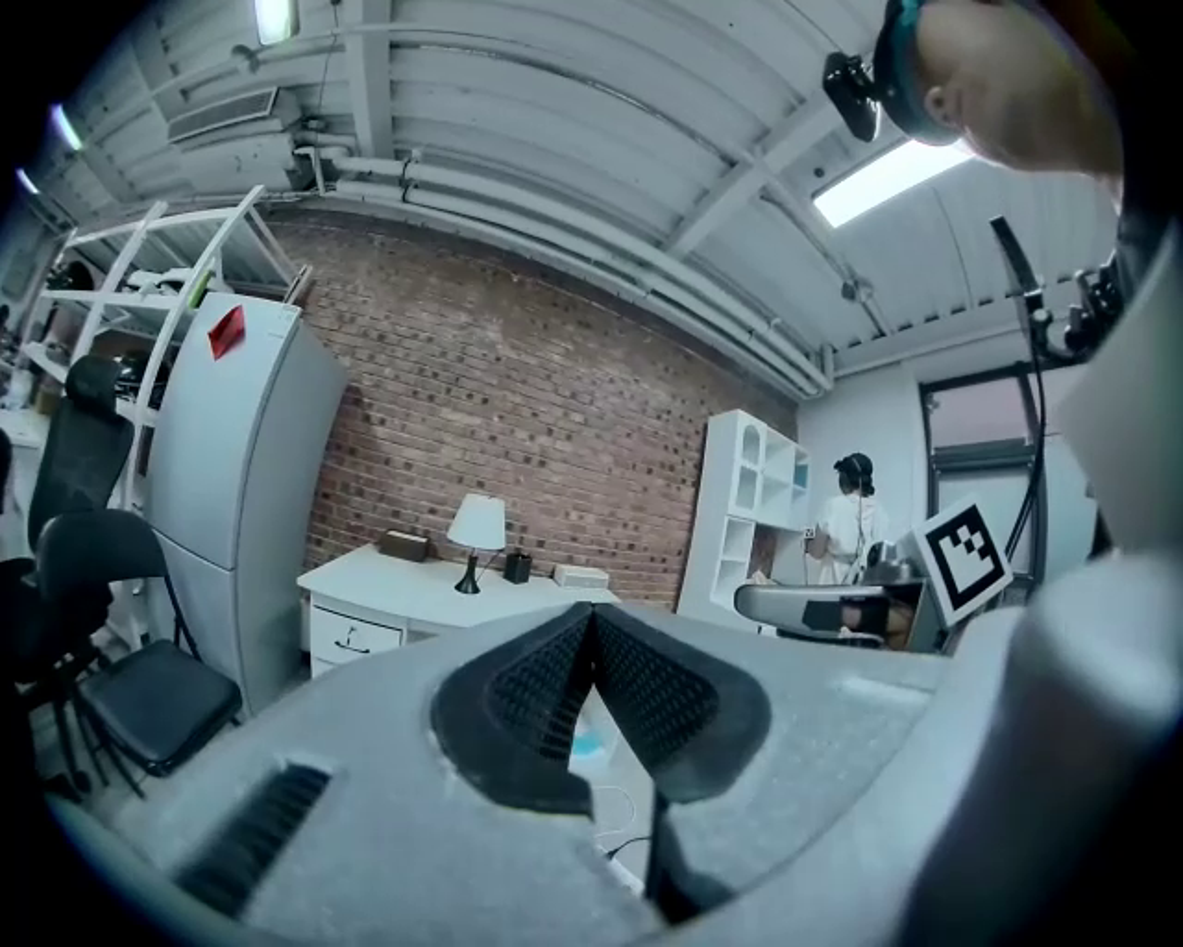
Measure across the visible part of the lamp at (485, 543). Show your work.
True size ~ 16.9 cm
Edge pixels: (457, 543), (505, 543)
Size in pixels = 505 - 457 = 48 px
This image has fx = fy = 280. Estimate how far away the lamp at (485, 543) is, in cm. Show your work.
Depth = focal length * true size / size in pixels = 280 * 16.9 / 48 = 98.6 cm
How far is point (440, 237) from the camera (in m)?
1.255
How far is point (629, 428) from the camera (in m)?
1.650
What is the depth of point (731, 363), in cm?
206.6
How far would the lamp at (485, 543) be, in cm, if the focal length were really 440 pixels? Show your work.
Depth = focal length * true size / size in pixels = 440 * 16.9 / 48 = 154.9 cm
